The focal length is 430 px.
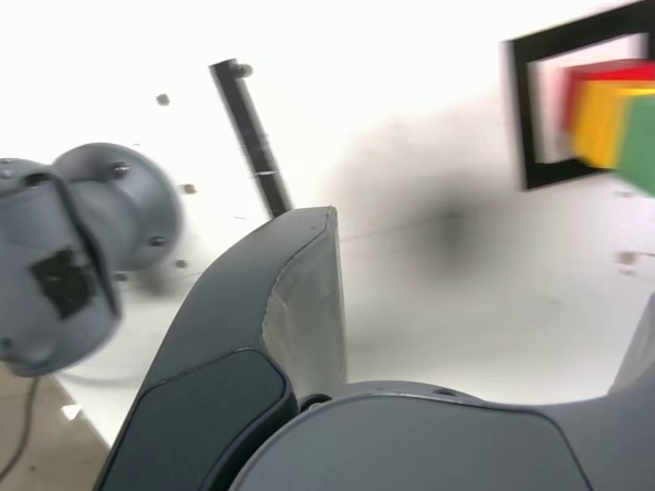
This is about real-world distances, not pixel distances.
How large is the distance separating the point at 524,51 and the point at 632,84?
7.1 cm

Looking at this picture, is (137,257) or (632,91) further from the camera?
(137,257)

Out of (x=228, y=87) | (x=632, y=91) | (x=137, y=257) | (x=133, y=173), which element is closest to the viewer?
(x=632, y=91)

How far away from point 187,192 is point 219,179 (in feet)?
0.095

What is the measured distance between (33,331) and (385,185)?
0.789 feet

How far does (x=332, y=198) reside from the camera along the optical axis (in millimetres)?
331

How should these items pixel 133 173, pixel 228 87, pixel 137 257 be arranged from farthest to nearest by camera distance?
pixel 137 257 → pixel 133 173 → pixel 228 87

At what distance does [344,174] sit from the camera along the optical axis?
32.2 centimetres

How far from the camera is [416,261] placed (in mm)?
352

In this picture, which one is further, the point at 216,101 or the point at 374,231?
the point at 374,231

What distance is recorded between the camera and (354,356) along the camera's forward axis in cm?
40.1

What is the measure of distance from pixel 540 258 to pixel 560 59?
148 millimetres

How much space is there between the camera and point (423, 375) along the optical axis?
16.06 inches

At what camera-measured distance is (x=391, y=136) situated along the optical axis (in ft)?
1.006

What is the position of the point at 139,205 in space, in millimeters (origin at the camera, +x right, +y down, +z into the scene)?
(-140, -30, 324)

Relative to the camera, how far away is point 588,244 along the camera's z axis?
33.4 centimetres

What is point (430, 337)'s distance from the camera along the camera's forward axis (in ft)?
1.269

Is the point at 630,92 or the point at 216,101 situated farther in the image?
the point at 216,101

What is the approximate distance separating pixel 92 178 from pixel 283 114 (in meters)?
0.146

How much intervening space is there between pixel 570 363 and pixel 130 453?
420 mm

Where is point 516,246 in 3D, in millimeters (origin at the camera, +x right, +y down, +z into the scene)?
(149, 0, 339)

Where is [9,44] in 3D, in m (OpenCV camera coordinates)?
(-0.216, -0.136, 0.295)

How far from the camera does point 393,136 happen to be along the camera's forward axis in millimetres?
307
